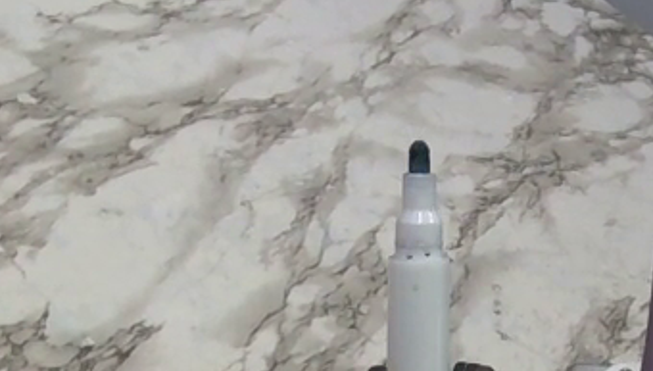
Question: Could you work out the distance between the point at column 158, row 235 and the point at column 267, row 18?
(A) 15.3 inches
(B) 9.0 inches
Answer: (B) 9.0 inches

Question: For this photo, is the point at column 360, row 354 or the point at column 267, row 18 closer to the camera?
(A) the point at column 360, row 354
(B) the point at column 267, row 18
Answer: (A) the point at column 360, row 354

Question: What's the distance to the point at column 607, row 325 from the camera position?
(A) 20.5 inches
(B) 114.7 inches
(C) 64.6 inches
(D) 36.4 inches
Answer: (A) 20.5 inches

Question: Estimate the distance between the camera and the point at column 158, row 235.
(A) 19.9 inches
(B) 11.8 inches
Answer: (A) 19.9 inches

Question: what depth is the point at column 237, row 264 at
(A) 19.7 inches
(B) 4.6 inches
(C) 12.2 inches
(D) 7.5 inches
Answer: (A) 19.7 inches

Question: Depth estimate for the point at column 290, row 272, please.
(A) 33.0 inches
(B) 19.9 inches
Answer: (B) 19.9 inches

